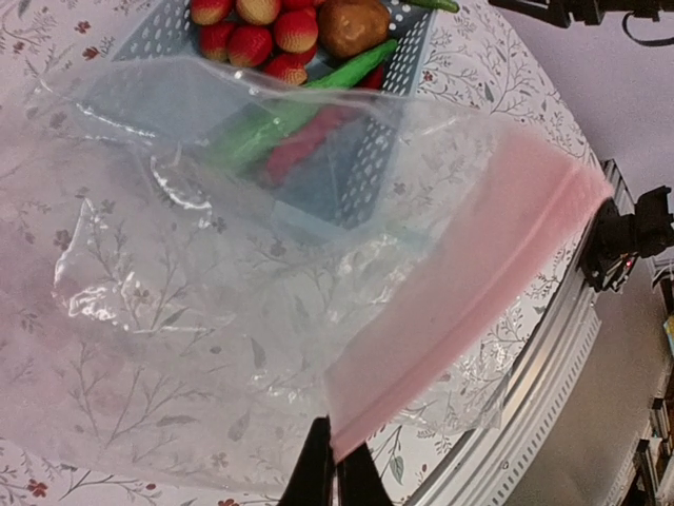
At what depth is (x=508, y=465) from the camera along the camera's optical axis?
0.34m

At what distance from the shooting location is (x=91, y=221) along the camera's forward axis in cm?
23.1

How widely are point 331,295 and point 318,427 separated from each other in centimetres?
20.4

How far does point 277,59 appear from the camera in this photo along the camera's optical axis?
0.898 feet

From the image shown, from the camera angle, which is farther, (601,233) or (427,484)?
(601,233)

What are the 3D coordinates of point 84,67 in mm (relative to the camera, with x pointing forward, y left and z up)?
(243, 225, 163)

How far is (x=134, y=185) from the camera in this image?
24.5 cm

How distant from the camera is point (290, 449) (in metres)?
0.26

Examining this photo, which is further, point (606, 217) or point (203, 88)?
point (606, 217)

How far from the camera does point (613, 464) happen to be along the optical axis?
1.455 ft

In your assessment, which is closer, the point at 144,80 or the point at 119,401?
the point at 119,401

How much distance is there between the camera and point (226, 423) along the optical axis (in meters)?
0.25

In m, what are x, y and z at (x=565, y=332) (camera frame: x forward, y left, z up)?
(0.412, -0.315, -0.115)

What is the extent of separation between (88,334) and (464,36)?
571mm

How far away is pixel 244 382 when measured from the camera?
0.838 feet

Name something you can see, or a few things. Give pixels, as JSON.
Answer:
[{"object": "pink zipper strip", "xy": [474, 285]}, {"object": "clear zip-top bag", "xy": [211, 296]}]

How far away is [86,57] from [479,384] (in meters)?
0.51

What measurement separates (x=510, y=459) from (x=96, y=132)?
542 millimetres
